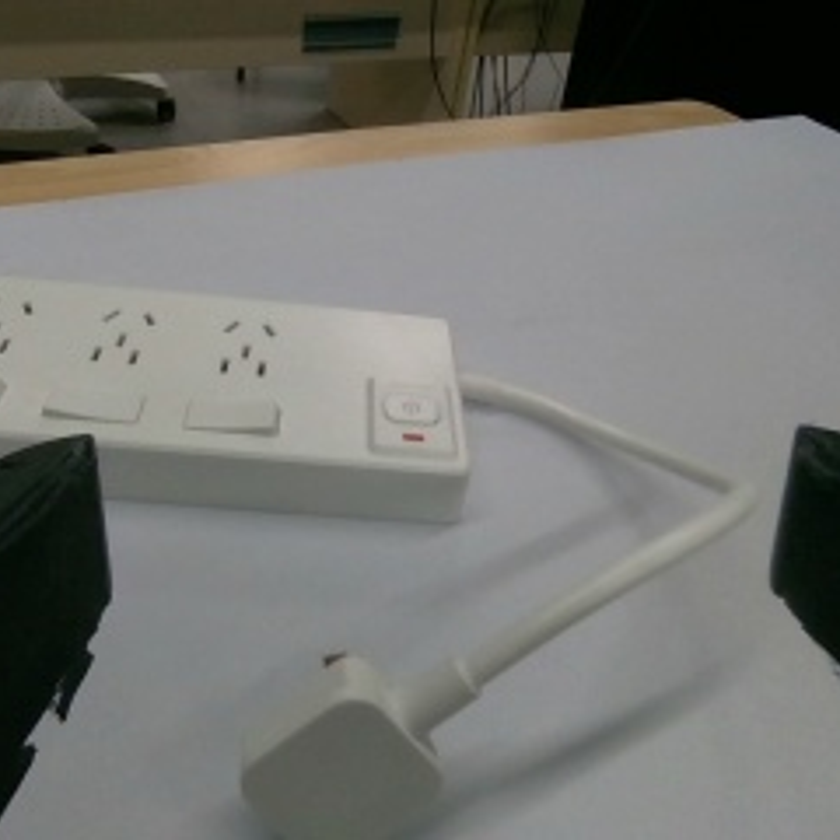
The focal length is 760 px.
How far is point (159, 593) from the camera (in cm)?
22.4
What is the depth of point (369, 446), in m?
0.244
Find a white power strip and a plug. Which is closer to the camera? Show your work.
White power strip: pixel (274, 407), depth: about 24.9 cm
Plug: pixel (341, 778), depth: about 15.7 cm
Compare the depths: 15.7 < 24.9
Answer: plug
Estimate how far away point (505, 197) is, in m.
0.452
